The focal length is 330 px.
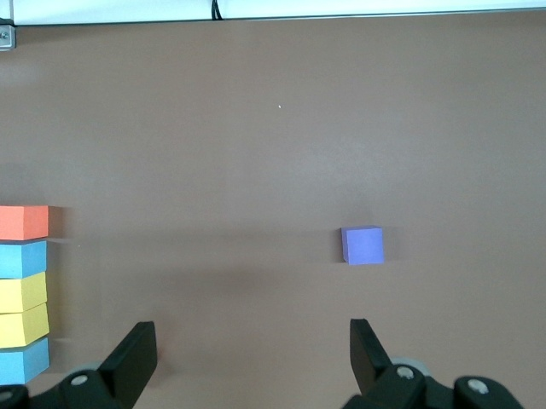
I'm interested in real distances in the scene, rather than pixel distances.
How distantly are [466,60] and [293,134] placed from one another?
0.339 m

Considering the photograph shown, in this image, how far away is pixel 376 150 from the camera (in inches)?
23.88

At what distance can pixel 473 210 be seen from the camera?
602mm

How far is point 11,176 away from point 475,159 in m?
0.883

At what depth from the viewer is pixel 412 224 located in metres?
0.609

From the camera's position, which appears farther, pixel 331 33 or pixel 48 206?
pixel 48 206

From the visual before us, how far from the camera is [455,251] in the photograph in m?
0.607

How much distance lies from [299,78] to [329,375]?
56.2 centimetres

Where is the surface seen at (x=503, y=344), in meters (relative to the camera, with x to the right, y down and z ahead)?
(0.426, 0.259, 0.610)

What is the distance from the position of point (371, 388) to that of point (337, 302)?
0.543 meters

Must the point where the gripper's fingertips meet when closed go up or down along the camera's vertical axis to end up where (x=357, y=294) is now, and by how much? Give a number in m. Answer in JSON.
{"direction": "down", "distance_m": 0.107}

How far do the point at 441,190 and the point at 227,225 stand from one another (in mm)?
402

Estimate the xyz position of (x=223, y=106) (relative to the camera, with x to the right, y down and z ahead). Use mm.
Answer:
(-96, -186, 615)

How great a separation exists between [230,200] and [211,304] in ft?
0.668

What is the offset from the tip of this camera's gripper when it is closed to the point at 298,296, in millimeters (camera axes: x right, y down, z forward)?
(54, 113, 460)

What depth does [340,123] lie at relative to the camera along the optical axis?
0.607 metres

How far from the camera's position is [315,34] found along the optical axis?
0.601 m

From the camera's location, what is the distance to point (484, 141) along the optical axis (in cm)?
59.6

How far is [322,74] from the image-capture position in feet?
1.982

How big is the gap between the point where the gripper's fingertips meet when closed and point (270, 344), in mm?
510

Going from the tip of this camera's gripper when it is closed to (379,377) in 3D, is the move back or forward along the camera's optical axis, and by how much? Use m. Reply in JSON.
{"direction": "back", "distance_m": 0.053}

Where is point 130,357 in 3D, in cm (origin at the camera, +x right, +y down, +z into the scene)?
(-5.4, 5.7, 12.3)

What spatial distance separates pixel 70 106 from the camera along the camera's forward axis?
0.628 metres
